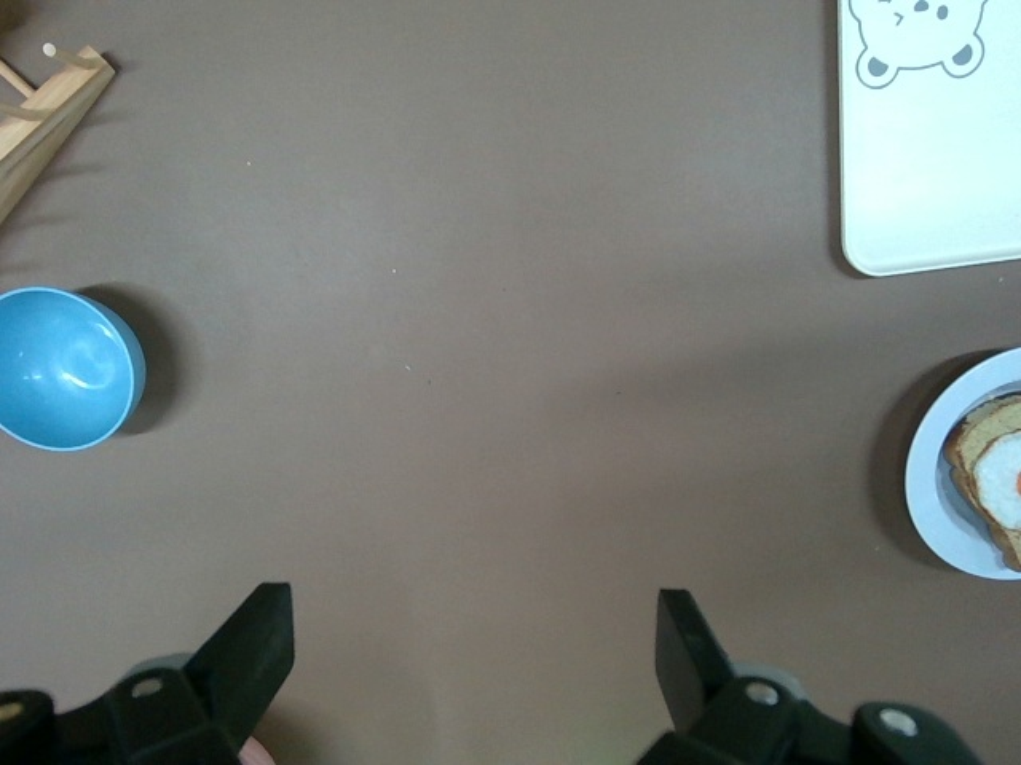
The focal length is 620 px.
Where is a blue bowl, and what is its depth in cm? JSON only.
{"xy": [72, 362], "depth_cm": 53.6}
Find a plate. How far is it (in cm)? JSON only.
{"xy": [948, 525], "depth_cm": 56.5}
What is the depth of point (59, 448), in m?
0.516
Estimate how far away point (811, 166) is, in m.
0.523
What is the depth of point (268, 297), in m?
0.539
